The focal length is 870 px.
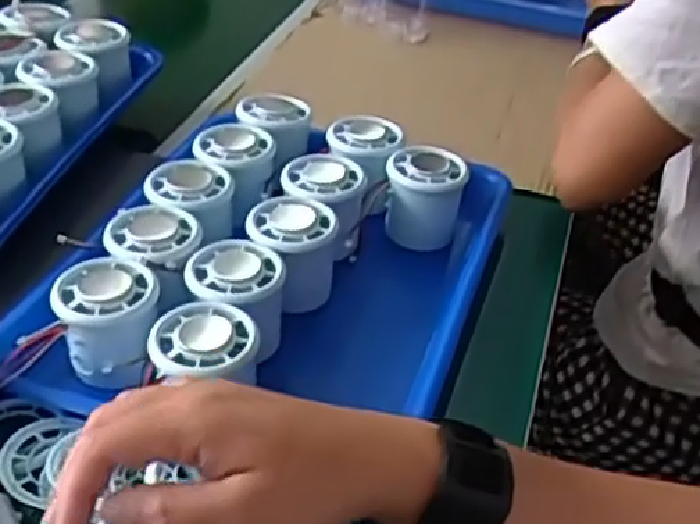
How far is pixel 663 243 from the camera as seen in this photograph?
77.2 centimetres

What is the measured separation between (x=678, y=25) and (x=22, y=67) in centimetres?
46.6

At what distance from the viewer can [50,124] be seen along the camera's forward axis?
625mm

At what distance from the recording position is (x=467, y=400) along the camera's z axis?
71.4cm

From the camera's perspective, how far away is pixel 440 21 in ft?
3.271

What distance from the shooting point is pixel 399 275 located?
65.1cm

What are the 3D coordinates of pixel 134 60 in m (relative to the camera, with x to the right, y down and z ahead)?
(-0.181, -0.169, 0.752)

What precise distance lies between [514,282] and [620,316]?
196mm

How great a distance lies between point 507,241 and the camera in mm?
702

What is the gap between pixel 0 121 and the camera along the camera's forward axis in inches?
23.42

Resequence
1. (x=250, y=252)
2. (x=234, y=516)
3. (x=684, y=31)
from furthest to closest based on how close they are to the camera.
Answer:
(x=684, y=31)
(x=250, y=252)
(x=234, y=516)

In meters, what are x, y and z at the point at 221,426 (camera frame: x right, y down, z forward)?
(-0.049, 0.062, 0.331)

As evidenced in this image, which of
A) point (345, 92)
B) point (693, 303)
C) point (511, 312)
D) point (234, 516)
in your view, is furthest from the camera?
point (345, 92)

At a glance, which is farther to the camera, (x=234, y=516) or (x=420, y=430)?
(x=420, y=430)

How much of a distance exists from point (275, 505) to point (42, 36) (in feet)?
1.673

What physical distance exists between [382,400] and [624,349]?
1.104ft

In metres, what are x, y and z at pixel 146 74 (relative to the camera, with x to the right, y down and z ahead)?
(-0.172, -0.159, 0.759)

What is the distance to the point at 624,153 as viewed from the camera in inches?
24.75

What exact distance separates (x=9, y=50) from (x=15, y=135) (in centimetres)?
13.0

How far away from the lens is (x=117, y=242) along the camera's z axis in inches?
20.78

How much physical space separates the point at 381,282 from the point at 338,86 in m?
0.445

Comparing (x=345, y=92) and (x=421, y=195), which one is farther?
(x=345, y=92)

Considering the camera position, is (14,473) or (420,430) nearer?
(420,430)
